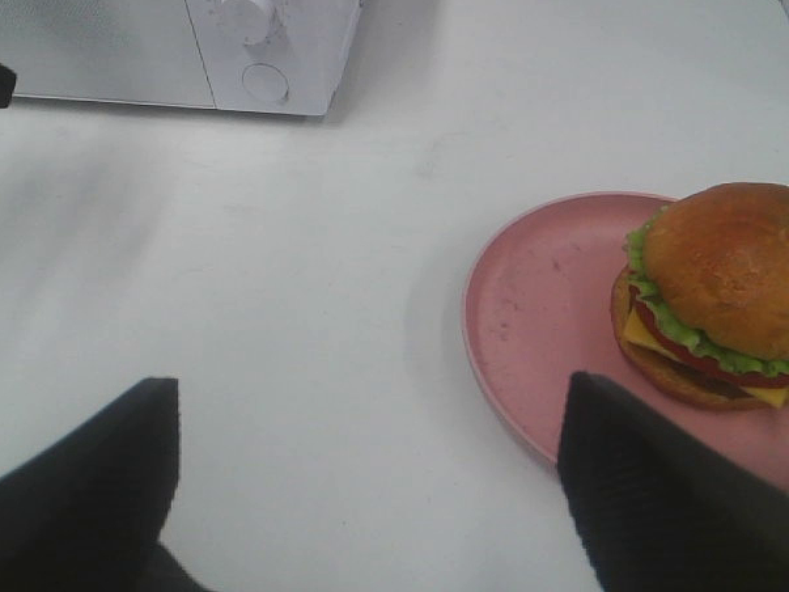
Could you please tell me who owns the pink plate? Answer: I'm sorry, but the photo can't show who owns the pink plate.
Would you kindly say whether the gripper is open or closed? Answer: The gripper is open, with a wide gap between its two dark fingers.
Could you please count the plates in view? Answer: There is one plate in view.
I need to know whether the burger located at (712, 297) is less than 10 centimetres from the hand's fingertips. Answer: no
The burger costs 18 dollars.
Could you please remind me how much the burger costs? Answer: The burger costs 18 dollars.
